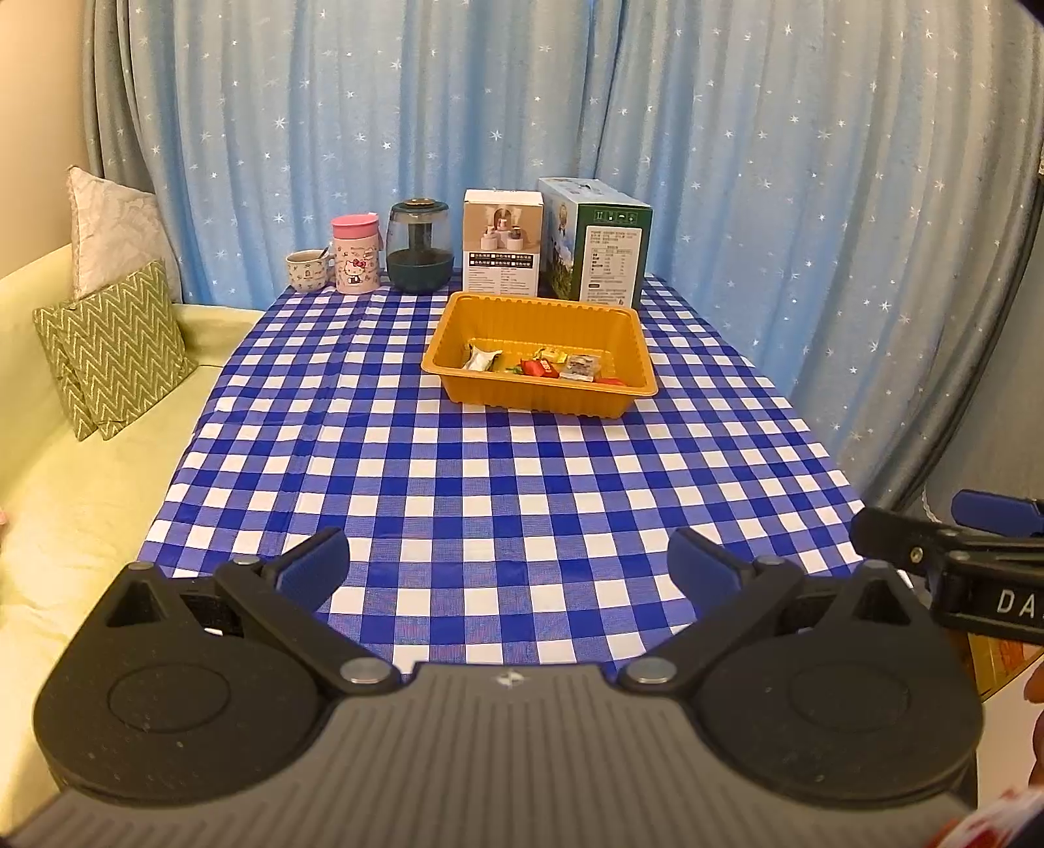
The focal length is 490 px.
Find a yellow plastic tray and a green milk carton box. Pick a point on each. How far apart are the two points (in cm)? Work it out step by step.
Yellow plastic tray: at (494, 322), depth ≈ 71.5 cm
Green milk carton box: at (596, 231), depth ≈ 71.3 cm
Difference in the image plane ≈ 21.5 cm
Depth difference = 71.5 − 71.3 = 0.2 cm
Distance = √(difference in the image plane² + depth difference²) = √(21.5² + 0.2²) = 21.5 cm
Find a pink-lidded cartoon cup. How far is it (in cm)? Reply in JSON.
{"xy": [357, 233], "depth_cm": 80.8}
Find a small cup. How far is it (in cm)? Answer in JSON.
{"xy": [310, 269], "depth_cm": 83.7}
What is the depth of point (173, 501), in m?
0.43
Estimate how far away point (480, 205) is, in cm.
75.8
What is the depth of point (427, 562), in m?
0.41
